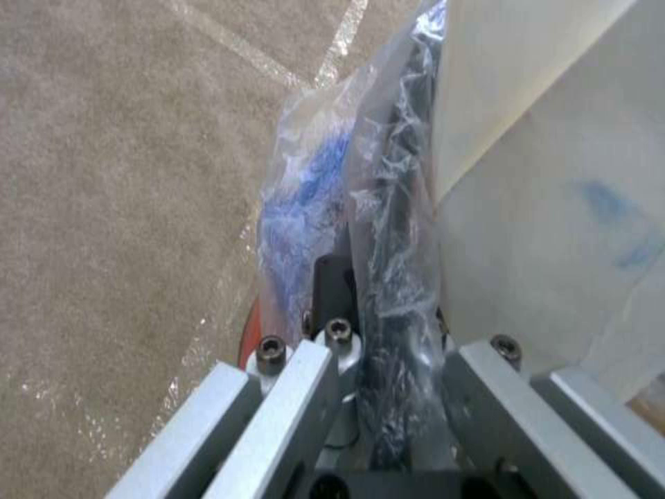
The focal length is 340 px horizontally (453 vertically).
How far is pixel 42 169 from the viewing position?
46.2 centimetres

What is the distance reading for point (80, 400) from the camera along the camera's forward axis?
0.376 m

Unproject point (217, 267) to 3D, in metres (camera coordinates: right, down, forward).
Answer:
(-0.165, 0.021, 0.486)

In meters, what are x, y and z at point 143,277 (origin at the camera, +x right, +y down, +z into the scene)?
(-0.252, 0.030, 0.449)

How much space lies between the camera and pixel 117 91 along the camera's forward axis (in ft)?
1.798

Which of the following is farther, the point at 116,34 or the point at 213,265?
the point at 116,34

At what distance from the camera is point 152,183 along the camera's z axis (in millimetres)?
505

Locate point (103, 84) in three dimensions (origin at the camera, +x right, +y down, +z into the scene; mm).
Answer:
(-370, -198, 545)

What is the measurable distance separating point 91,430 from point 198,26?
562mm

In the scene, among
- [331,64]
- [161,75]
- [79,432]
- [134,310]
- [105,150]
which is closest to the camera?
[79,432]

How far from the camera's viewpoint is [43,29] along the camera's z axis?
1.809ft

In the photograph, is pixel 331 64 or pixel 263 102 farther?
pixel 331 64

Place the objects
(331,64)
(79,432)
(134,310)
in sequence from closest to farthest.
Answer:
1. (79,432)
2. (134,310)
3. (331,64)

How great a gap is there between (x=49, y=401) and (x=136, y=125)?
0.319 m

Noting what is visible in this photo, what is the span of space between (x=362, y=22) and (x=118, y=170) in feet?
2.060

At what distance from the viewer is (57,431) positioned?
0.359m

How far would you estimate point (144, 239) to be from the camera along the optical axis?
1.541 ft

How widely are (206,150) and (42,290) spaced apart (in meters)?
0.263

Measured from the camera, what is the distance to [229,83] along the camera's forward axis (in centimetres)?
62.9

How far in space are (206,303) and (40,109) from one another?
0.333 meters

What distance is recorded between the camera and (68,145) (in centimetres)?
48.7

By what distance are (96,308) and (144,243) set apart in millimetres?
85

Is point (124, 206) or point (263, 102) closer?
point (124, 206)
